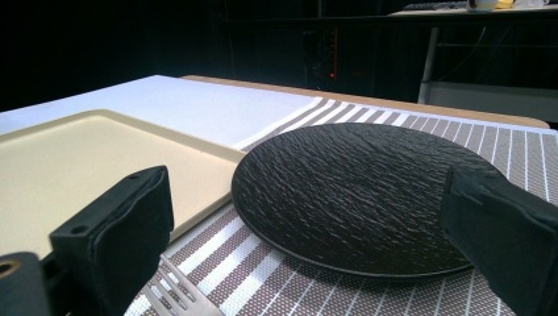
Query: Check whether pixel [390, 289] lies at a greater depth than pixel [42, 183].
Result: no
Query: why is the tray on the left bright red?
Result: it isn't red, it's cream colored
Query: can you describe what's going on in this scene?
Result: a round black plate with a rippled surface sits on a patterned placemat on a table, with a cream tray to its left and a fork near the front. dark gripper fingers reach in from both sides at the bottom. the background is mostly dark, with part of another table or shelf at the upper right.
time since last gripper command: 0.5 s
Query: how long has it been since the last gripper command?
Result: it's been 0.5 s since the last gripper command.
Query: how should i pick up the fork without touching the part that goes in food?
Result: hold it by the handle
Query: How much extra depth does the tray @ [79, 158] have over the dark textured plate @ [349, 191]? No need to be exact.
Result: 10 centimetres
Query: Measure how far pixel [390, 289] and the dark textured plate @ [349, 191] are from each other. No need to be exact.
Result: 9 centimetres
